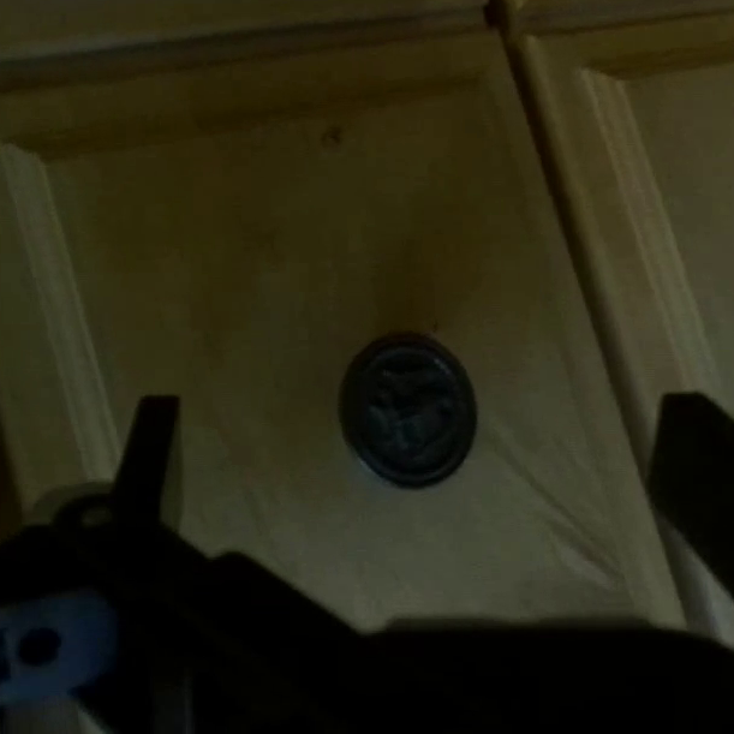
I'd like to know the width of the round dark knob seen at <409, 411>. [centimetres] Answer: 2.9 centimetres
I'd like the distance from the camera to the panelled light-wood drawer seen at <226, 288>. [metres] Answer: 0.183 metres
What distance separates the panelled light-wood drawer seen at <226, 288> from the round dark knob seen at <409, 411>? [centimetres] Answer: 4.5 centimetres
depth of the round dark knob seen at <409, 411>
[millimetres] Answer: 173 millimetres
